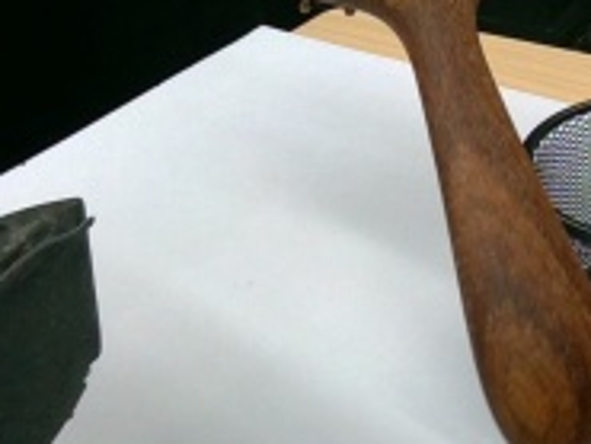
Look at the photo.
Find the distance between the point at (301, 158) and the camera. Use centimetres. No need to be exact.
46

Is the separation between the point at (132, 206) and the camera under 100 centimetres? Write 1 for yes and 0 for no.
1

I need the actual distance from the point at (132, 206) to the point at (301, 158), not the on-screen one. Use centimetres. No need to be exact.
11

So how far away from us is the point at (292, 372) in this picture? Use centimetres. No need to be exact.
33

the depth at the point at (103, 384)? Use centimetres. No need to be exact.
35

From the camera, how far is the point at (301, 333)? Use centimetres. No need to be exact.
34

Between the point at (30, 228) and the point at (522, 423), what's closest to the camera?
point at (30, 228)

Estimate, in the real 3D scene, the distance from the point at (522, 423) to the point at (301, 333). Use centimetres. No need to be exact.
21

